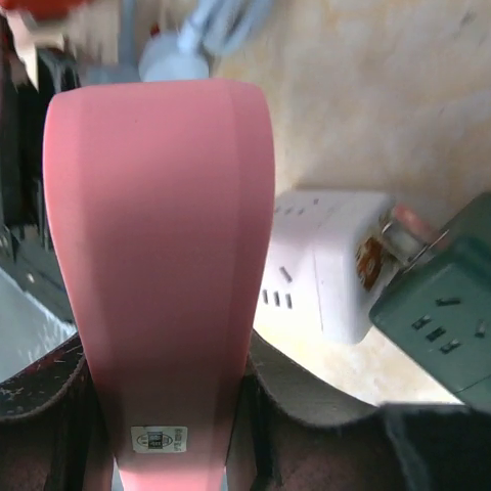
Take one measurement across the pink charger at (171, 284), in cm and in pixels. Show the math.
True size ≈ 3.0 cm
Endpoints: (65, 284), (259, 284)
Apparent size = 259 - 65 = 194 px
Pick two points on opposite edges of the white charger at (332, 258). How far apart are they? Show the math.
True size ≈ 6.9 cm
Endpoints: (319, 334), (344, 191)
Apparent size = √((344 - 319)² + (334 - 191)²) = 145 px
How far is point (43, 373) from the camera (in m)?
0.086
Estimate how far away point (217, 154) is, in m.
0.058
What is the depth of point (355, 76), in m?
0.198
